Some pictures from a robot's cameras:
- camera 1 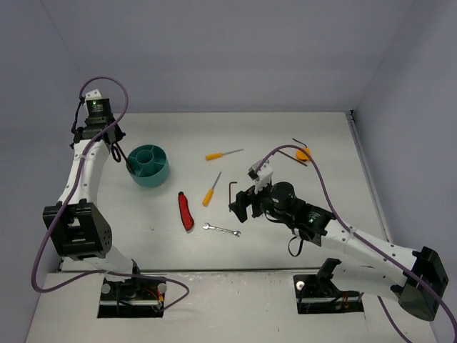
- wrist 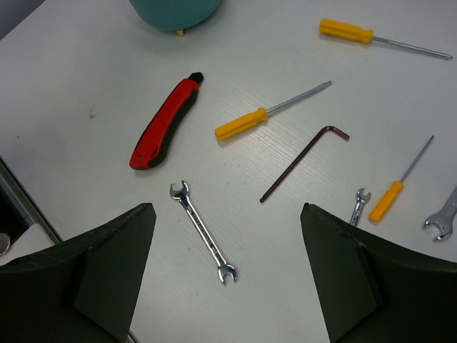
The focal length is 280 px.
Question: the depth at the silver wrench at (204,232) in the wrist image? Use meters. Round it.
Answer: The camera is 0.32 m from the silver wrench at (204,232) in the wrist image.

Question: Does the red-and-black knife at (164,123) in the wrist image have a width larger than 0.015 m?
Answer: yes

